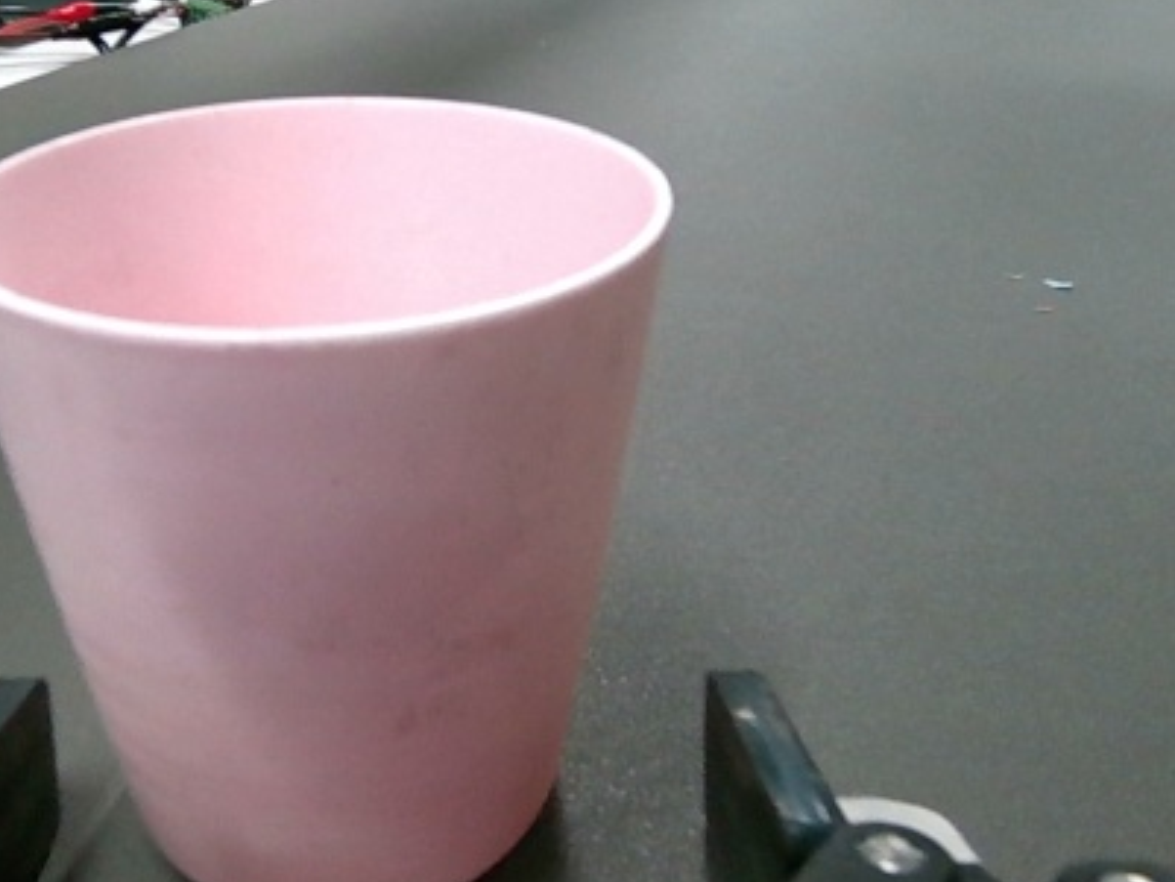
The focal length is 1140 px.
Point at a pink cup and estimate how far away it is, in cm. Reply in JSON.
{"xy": [309, 353], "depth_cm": 8.7}
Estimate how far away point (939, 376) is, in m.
0.255
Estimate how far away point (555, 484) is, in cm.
10.7
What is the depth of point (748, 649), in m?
0.174
